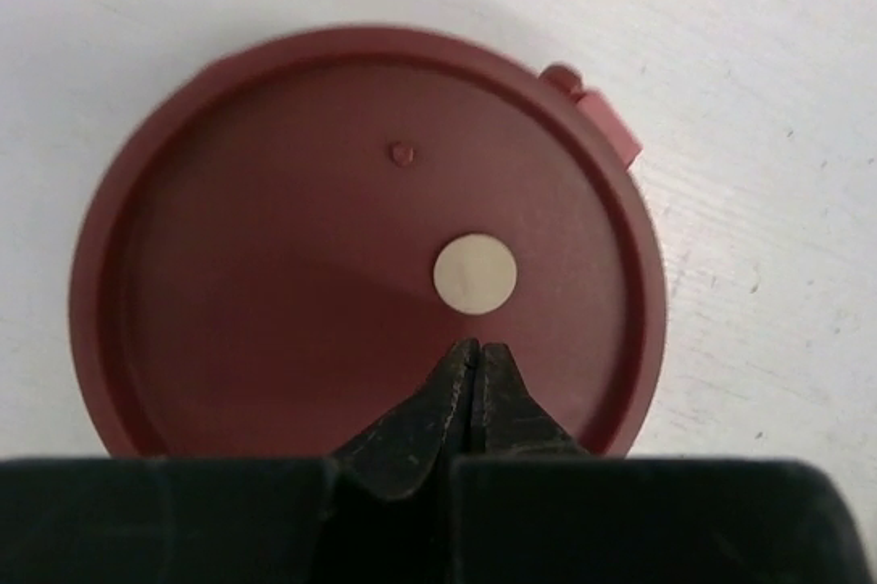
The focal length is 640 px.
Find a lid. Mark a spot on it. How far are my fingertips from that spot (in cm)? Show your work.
Where the fingertips would meet: at (480, 356), depth ≈ 14.9 cm
Lid: at (260, 304), depth ≈ 15.6 cm
Ahead = object depth − fingertip depth = 15.6 − 14.9 = 0.7 cm
Right of the fingertips ≈ -5.5 cm
Down from the fingertips ≈ -1.2 cm
Straight-line distance = √(ahead² + right² + down²) = √(0.7² + (-5.5)² + (-1.2)²) = 5.7 cm
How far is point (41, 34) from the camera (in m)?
0.193
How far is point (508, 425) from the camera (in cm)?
9.3
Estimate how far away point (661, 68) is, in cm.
22.6
